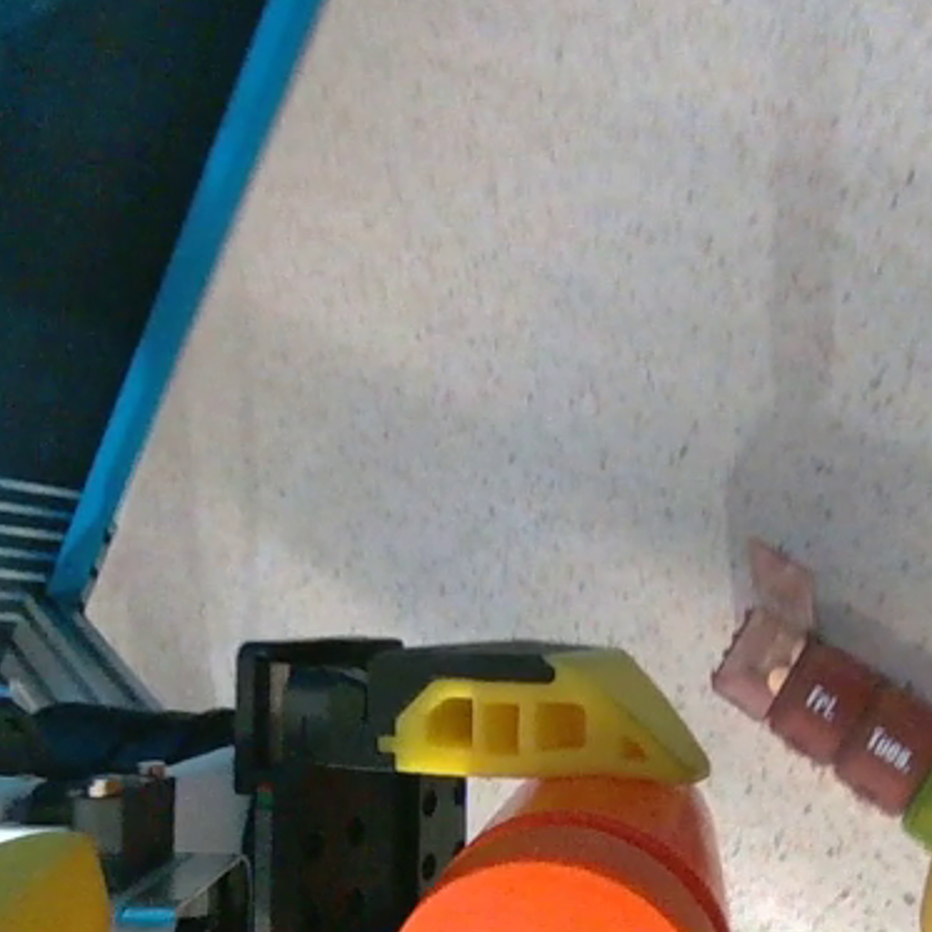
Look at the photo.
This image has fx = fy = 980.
### If this photo were flipped top to bottom, which half would the strip at (870, 733) appear in, left or right? Format: JSON
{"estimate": "right"}

### If the robot's rightward approach in the camera view was meant to end in line with the strip at (870, 733), which error did it make, stopped short or overshot? Format: JSON
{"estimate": "stopped short"}

